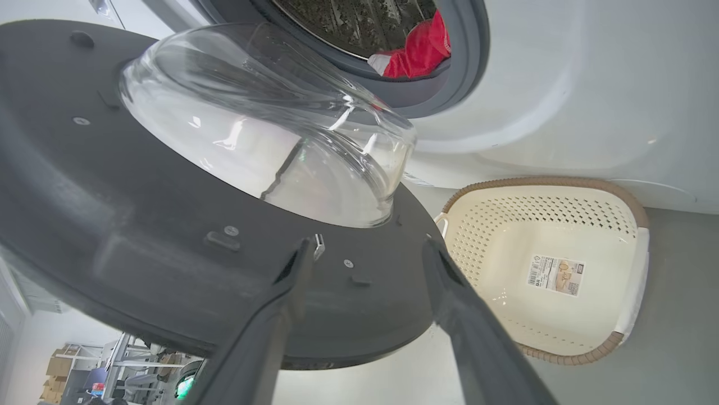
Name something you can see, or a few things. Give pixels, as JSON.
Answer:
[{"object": "clothes", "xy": [418, 51]}]

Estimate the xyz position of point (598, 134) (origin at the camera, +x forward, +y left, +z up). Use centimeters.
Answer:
(26.7, -23.9, 9.0)

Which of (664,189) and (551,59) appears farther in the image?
(664,189)

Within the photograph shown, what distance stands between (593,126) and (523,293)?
0.33 metres

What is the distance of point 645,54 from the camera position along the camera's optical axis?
0.17 meters

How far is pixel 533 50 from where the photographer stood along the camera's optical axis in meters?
0.22

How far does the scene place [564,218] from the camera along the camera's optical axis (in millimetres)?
443

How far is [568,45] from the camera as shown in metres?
0.20

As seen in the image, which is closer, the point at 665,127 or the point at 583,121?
the point at 665,127

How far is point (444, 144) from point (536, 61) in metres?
0.23

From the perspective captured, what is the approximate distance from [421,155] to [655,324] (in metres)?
0.43

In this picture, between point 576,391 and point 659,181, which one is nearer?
point 659,181

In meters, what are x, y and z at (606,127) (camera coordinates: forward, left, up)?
(0.252, -0.235, 0.092)

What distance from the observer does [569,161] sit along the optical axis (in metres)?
0.34

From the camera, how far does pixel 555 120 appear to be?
28.5 centimetres

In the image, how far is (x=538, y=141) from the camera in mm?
334

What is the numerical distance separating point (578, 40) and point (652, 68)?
5.1 centimetres

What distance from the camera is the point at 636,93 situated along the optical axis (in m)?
0.20
